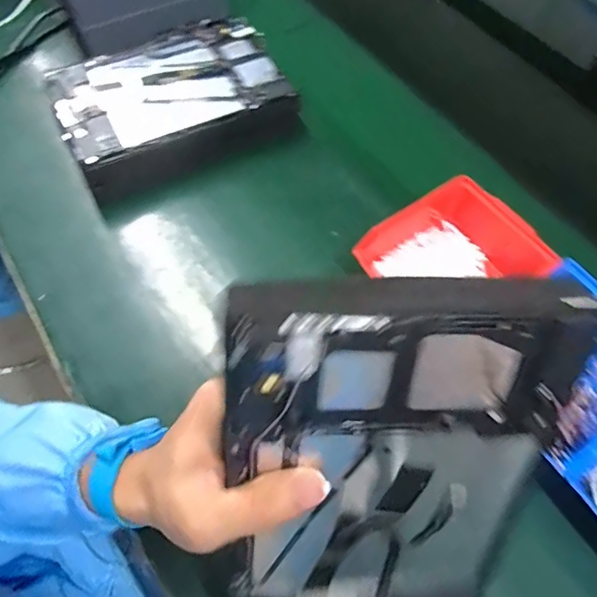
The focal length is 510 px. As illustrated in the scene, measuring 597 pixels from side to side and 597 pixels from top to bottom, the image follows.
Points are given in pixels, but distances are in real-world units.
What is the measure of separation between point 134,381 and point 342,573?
233 millimetres

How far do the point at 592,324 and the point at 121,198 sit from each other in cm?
45.4

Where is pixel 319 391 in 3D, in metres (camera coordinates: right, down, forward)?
(0.008, 0.037, 0.211)

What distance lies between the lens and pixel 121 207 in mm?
529

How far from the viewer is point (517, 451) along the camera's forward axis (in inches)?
9.92

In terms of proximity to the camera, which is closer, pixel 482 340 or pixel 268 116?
pixel 482 340

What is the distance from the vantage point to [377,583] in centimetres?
31.1

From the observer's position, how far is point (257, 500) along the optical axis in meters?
0.23

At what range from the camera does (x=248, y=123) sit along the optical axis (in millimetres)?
540

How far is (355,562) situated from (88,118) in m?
0.47

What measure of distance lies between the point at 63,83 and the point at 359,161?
335mm

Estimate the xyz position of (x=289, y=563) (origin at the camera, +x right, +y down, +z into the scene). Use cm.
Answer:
(-0.6, 14.2, 28.9)

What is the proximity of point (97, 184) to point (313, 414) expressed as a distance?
388 mm

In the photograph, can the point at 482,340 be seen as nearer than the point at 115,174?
Yes

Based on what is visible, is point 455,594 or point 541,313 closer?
point 541,313

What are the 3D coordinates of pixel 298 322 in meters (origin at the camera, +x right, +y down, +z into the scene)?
(0.000, 0.008, 0.189)

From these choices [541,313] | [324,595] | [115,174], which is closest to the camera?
[541,313]

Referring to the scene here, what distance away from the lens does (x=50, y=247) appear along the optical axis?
50.0 cm

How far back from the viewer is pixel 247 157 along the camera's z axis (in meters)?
0.56

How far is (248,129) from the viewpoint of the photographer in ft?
1.78

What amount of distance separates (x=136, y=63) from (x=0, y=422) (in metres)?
0.41

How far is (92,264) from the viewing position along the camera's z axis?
49.5cm

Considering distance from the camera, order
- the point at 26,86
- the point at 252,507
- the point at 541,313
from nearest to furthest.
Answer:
the point at 541,313 < the point at 252,507 < the point at 26,86
